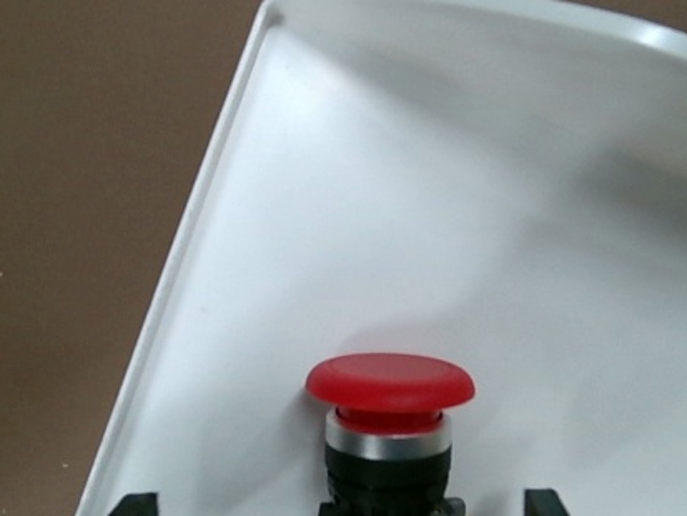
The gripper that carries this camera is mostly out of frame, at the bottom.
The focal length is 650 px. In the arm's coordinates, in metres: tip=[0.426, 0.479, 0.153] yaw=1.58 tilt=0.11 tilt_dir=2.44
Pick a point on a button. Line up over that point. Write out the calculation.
Button: pixel (388, 453)
Where the gripper would land: (340, 503)
Error right in the image ≈ 0.010 m
Error up in the image ≈ 0.019 m
Image right, in the arm's axes = (cos(yaw), sin(yaw)) = (cos(1.58), sin(1.58)) = (-0.009, 1.000)
Image up, in the arm's axes = (-sin(yaw), cos(yaw)) = (-1.000, -0.009)
Move = error right × image right + error up × image up = 0.010 × (-0.009, 1.000) + 0.019 × (-1.000, -0.009) = (-0.019, 0.010) m
New position = tip + move = (0.426, 0.479) + (-0.019, 0.010) = (0.407, 0.489) m
Distance to move = √((-0.019)² + 0.010²) = 0.021 m
Lined up before moving (within 0.02 m)? 0.021 ≥ 0.02, so no
